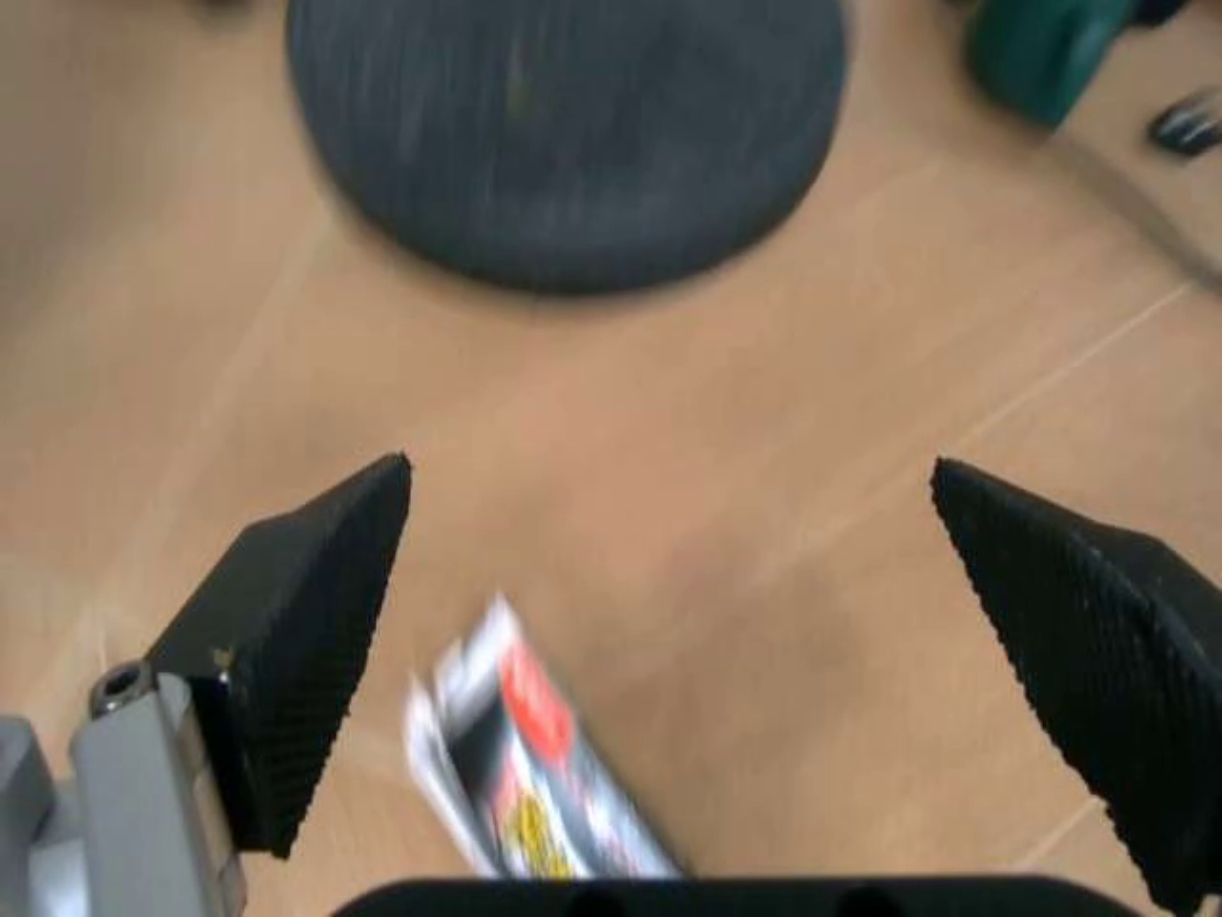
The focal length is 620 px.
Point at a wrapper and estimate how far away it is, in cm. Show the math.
Position in the image: (526, 767)
Endpoints: (447, 828), (587, 738)
Size in the image = √((587 − 447)² + (828 − 738)²) = 166 px
True size ≈ 7.5 cm
Distance = focal length × true size / size in the image = 620 × 7.5 / 166 = 28.0 cm
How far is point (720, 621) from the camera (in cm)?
33.2
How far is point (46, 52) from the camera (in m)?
0.483
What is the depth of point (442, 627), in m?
0.328
